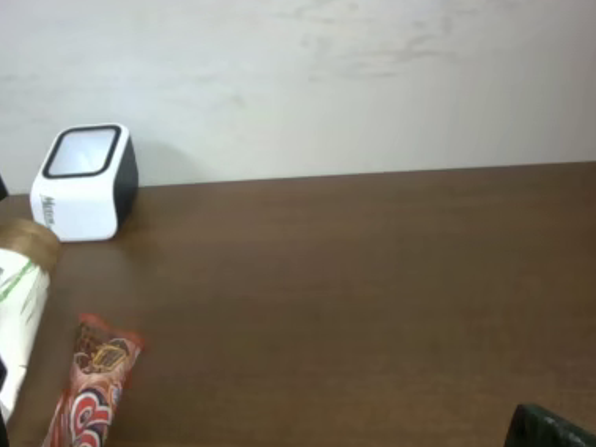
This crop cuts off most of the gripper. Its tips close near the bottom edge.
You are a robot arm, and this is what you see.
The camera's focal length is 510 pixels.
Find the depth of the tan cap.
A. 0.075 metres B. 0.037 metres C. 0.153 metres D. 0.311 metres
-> D.
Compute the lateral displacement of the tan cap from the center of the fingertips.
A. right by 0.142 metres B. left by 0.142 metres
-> B.
